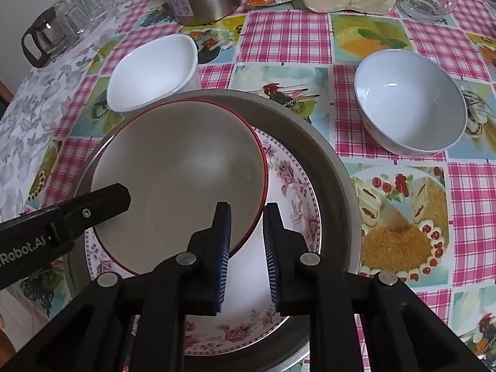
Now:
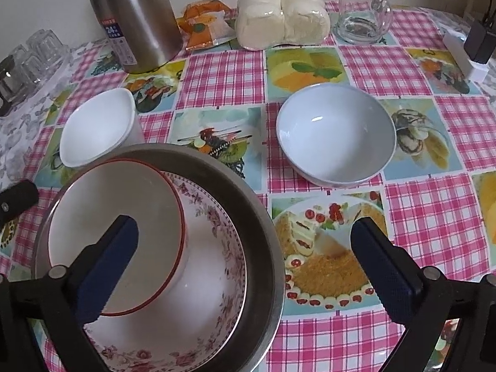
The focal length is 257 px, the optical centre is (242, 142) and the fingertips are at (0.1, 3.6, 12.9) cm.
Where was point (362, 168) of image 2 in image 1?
[433, 140]
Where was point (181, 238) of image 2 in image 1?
[263, 190]
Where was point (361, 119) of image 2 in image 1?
[433, 91]
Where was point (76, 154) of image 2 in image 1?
[125, 100]
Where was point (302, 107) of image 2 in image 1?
[376, 70]
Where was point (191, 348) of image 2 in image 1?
[243, 322]
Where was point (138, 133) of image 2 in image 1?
[197, 82]
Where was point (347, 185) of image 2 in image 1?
[417, 154]
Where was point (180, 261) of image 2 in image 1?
[259, 219]
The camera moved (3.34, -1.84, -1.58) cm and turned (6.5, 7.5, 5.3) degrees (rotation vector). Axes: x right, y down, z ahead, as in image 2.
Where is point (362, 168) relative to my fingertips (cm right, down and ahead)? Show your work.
Match in image 1: (433, 140)
Lens distortion: too large to triangulate
Estimated depth ≈ 22.3 cm
Right of the camera ≈ 11.4 cm
Down from the camera ≈ 2.5 cm
From the fingertips = (right, down, depth) - fingertips = (11.4, 2.5, 22.3) - (0.1, 3.6, 12.9) = (11.3, -1.1, 9.4) cm
Is that point where the fingertips would close? no
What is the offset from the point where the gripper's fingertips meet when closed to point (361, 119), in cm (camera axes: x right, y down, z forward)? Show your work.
Match in image 1: (433, 91)
Lens distortion: too large to triangulate
Estimated depth ≈ 24.8 cm
Right of the camera ≈ 12.5 cm
Down from the camera ≈ -2.4 cm
From the fingertips = (right, down, depth) - fingertips = (12.5, -2.4, 24.8) - (0.1, 3.6, 12.9) = (12.4, -6.0, 11.9) cm
Is that point where the fingertips would close? no
